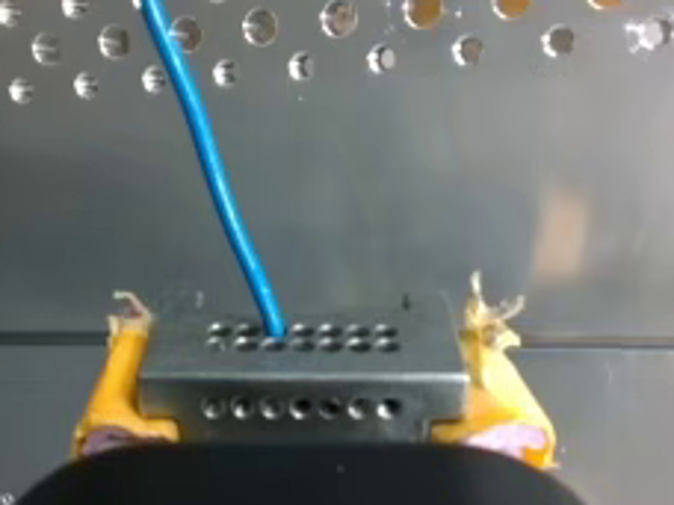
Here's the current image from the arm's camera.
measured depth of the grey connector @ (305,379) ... 11.3 cm
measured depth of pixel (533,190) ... 23.7 cm
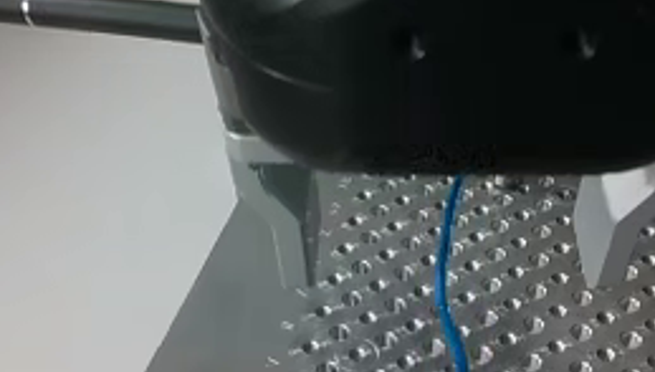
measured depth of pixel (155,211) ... 145.2 cm
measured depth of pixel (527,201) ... 38.2 cm
